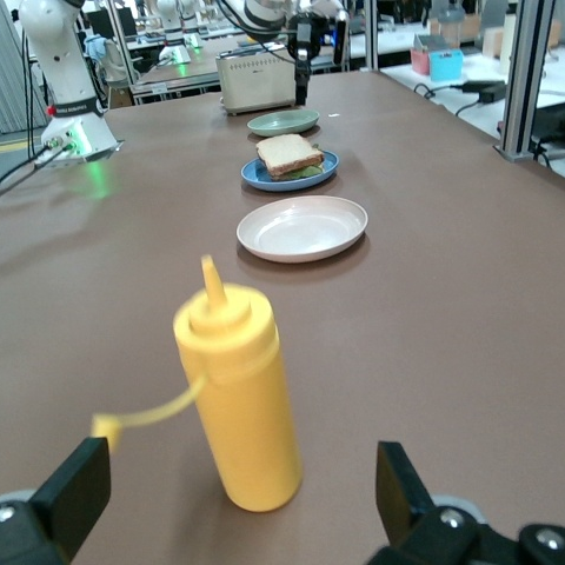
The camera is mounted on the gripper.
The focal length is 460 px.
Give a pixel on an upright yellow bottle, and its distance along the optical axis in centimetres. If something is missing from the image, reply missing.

(239, 399), 26 cm

